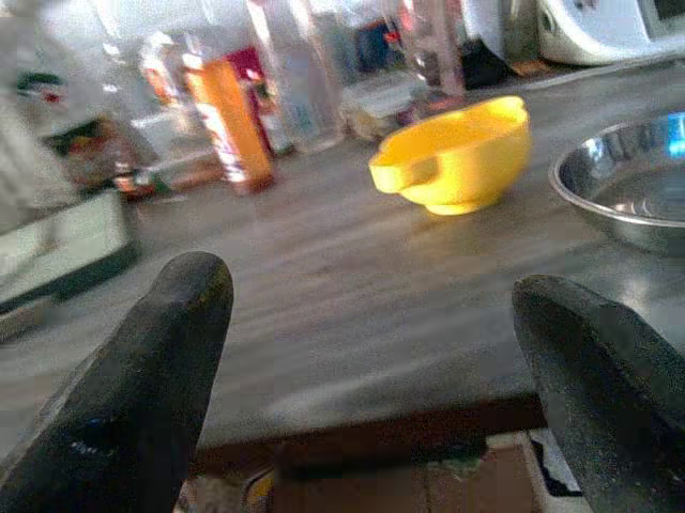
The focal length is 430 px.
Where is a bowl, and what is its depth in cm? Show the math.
Position in the image: (459, 157)
Edges: (374, 186), (531, 141)
Size in the image = √((531 - 374)² + (186 - 141)²) = 163 px
Actual size ≈ 10.2 cm
Depth = focal length × actual size / size in the image = 430 × 10.2 / 163 = 26.9 cm
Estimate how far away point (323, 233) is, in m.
0.356
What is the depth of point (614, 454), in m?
0.068
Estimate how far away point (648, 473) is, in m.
0.062
